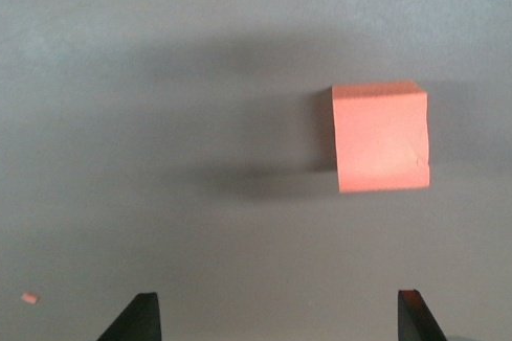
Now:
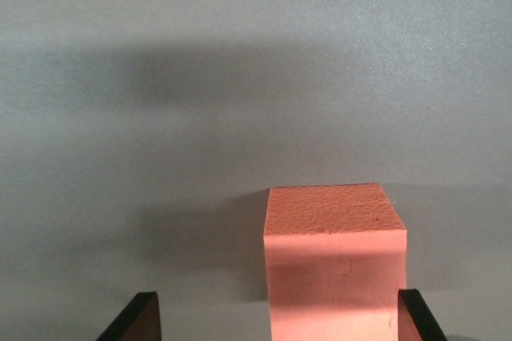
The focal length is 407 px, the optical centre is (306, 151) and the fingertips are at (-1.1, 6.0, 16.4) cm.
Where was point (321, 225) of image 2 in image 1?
[370, 94]
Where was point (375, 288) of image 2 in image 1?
[406, 135]
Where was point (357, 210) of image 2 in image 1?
[394, 88]
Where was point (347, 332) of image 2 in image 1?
[390, 166]
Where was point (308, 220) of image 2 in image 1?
[361, 93]
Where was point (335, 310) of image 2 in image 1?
[379, 150]
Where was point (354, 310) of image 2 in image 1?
[392, 150]
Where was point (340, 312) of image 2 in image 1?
[385, 152]
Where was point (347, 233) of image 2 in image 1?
[387, 97]
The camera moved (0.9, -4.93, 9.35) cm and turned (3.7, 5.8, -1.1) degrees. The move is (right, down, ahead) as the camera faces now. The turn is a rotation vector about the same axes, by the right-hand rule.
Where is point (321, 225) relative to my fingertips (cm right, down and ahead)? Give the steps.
In image 1: (370, 94)
Lens distortion: small
Corrected for the turn = (370, 94) rotated by (-3.7, -5.8, 1.1) degrees = (329, 122)
Disparity in y = 122 - 225 = -103 px
Pixels from centre = 122 - 151 = -29 px
Depth = (focal length × move down - pixels from centre × move ahead) / disparity = (407 × (-4.93) - (-29) × 9.35) / (-103) = (-2006.51 - (-271.15)) / (-103) = -1735.36 / (-103) = 16.8 cm
Right of the camera = (x - centre x) × depth / focal length = (321 - 306) × 16.8 / 407 = 0.6 cm
Down from the camera = (y - centre y) × depth / focal length = (225 - 151) × 16.8 / 407 = 3.1 cm
From the fingertips = (right, down, depth) - fingertips = (0.6, 3.1, 16.8) - (-1.1, 6.0, 16.4) = (1.7, -2.9, 0.4) cm
Would the fingertips close on that exact spot? no
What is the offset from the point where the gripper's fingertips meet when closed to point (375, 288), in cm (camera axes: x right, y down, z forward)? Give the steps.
In image 1: (406, 135)
Lens distortion: small
Corrected for the turn = (406, 135) rotated by (-3.7, -5.8, 1.1) degrees = (363, 163)
Disparity in y = 163 - 288 = -125 px
Pixels from centre = 163 - 151 = 12 px
Depth = (focal length × move down - pixels from centre × move ahead) / disparity = (407 × (-4.93) - 12 × 9.35) / (-125) = (-2006.51 - 112.2) / (-125) = -2118.71 / (-125) = 16.9 cm
Right of the camera = (x - centre x) × depth / focal length = (375 - 306) × 16.9 / 407 = 2.9 cm
Down from the camera = (y - centre y) × depth / focal length = (288 - 151) × 16.9 / 407 = 5.7 cm
From the fingertips = (right, down, depth) - fingertips = (2.9, 5.7, 16.9) - (-1.1, 6.0, 16.4) = (4.0, -0.3, 0.5) cm
Would the fingertips close on that exact spot? maybe
